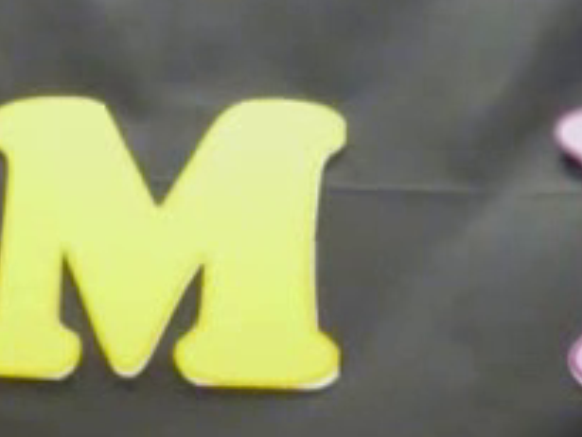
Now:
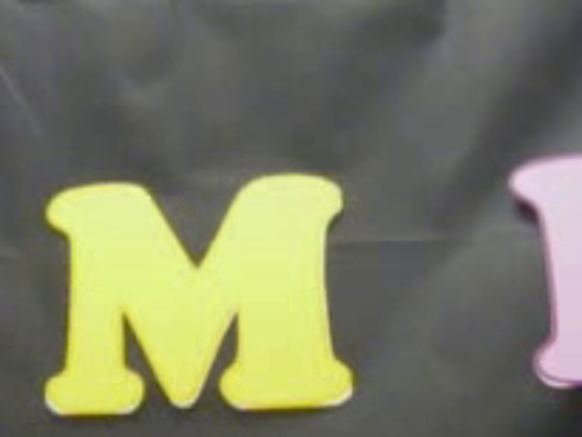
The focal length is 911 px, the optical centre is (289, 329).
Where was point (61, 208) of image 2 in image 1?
[1, 123]
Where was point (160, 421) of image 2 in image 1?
[98, 392]
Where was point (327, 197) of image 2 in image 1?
[328, 130]
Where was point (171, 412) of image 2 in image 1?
[113, 382]
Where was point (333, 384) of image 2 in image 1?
[315, 362]
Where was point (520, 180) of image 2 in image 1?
[569, 129]
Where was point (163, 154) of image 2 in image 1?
[131, 66]
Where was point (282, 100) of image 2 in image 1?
[282, 12]
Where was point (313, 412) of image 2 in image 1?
[288, 395]
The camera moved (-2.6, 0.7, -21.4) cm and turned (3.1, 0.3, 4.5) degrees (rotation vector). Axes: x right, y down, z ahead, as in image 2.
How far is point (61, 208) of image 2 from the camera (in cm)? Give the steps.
Same point in image 1: (1, 123)
Lens distortion: too large to triangulate
Depth by eye ≈ 108.5 cm
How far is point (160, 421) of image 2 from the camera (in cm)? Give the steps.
Same point in image 1: (98, 392)
Lens distortion: too large to triangulate
Depth by eye ≈ 105.4 cm
